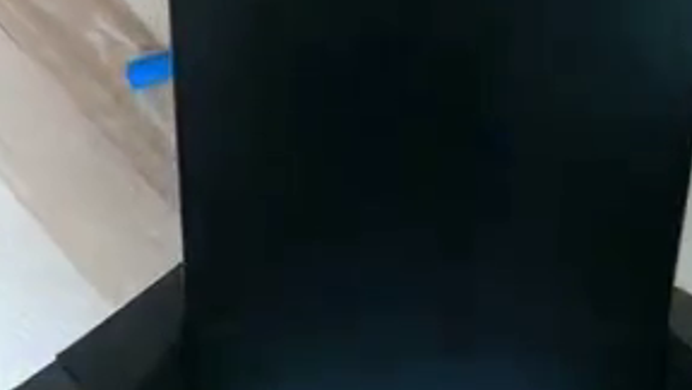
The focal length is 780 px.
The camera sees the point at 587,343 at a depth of 77 mm.
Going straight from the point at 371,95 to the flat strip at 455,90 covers 7 mm.
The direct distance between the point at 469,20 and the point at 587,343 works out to 33 mm.
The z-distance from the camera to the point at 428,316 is 76 mm.
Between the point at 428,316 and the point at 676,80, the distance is 31 mm.
